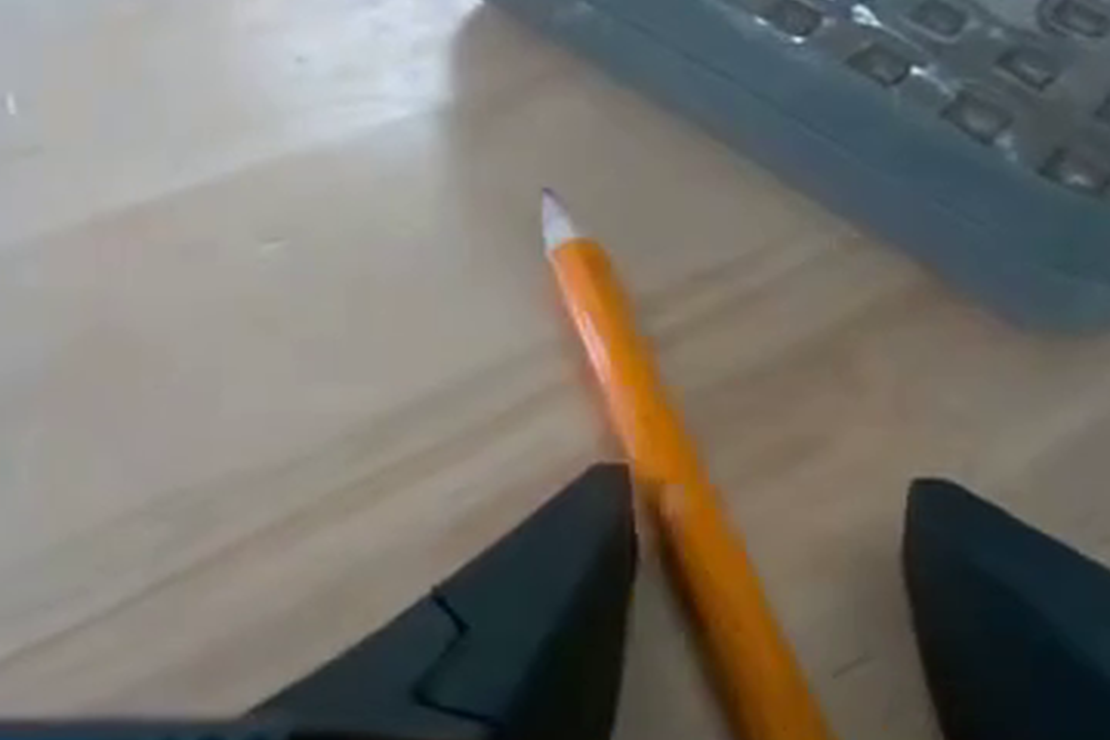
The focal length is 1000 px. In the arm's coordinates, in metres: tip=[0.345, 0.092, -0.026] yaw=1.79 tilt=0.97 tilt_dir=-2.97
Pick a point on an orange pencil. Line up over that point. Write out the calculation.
Orange pencil: pixel (701, 562)
Spot straight below the gripper: (784, 532)
Offset right in the image ≈ -0.012 m
Offset up in the image ≈ -0.015 m
Image right, in the arm's axes = (cos(yaw), sin(yaw)) = (cos(1.79), sin(1.79)) = (-0.217, 0.976)
Image up, in the arm's axes = (-sin(yaw), cos(yaw)) = (-0.976, -0.217)
Move = offset right × image right + offset up × image up = -0.012 × (-0.217, 0.976) + (-0.015) × (-0.976, -0.217) = (0.017, -0.008) m
Goal = tip + move = (0.345, 0.092) + (0.017, -0.008) = (0.362, 0.084) m
Length of the move = √(0.017² + (-0.008)²) = 0.019 m
Lined up before moving (within 0.02 m)? 0.019 < 0.02, so yes
